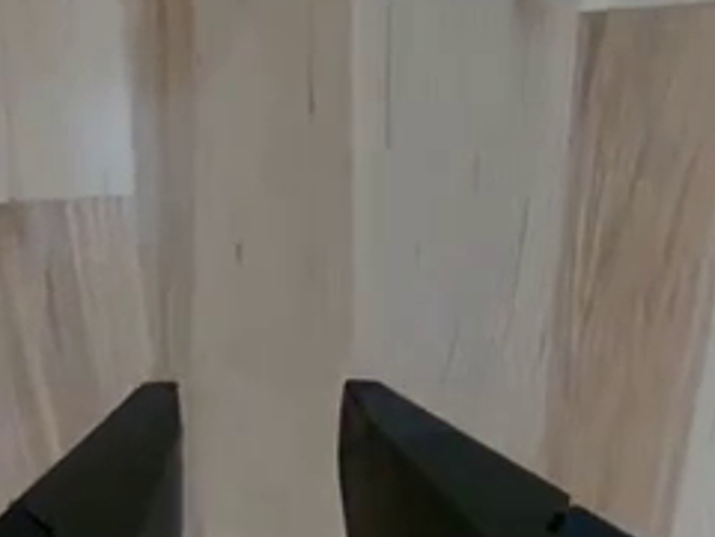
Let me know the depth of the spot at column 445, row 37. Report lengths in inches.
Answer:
approximately 7.6 in
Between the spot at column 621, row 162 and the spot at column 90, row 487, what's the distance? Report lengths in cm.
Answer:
approximately 15.8 cm
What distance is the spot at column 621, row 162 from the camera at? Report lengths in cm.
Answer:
approximately 21.0 cm
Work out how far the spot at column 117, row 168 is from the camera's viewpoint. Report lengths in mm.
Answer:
approximately 191 mm
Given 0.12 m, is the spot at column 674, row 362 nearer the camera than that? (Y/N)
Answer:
N
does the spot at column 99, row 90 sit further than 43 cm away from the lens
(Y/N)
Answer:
N
